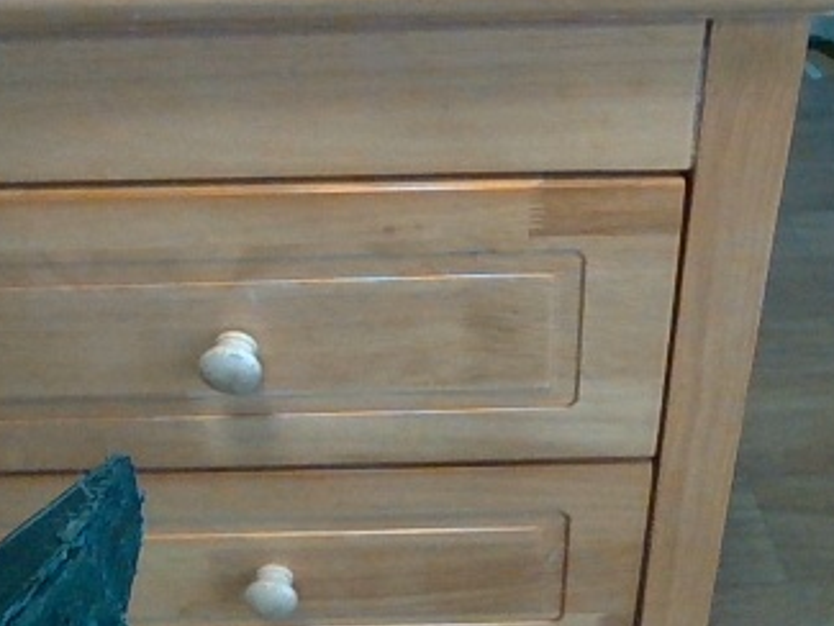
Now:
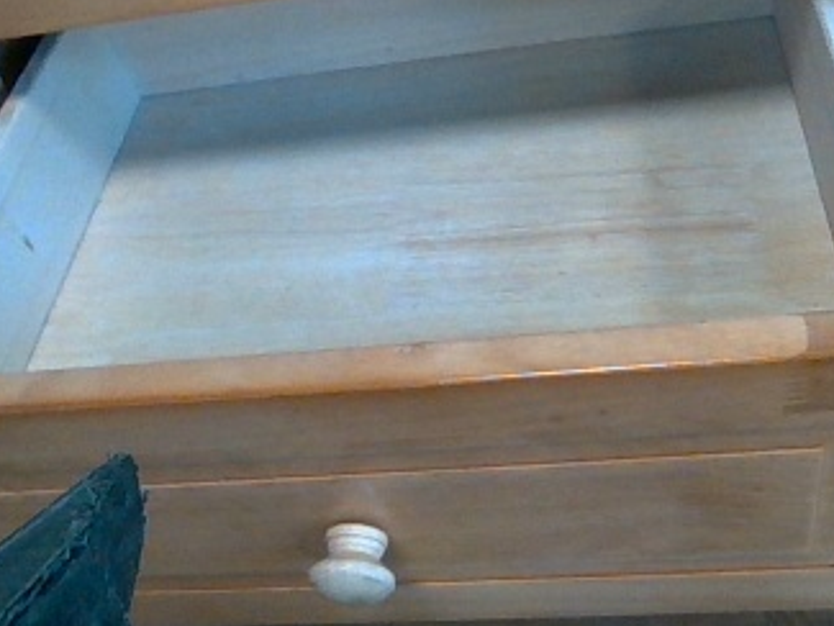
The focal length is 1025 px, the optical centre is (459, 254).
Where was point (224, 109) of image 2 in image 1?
hidden
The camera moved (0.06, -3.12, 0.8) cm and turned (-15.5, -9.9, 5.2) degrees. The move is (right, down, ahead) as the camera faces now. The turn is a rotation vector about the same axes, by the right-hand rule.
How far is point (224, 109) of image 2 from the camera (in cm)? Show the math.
In image 1: hidden, so can't triangulate
Depth ≈ 53.0 cm
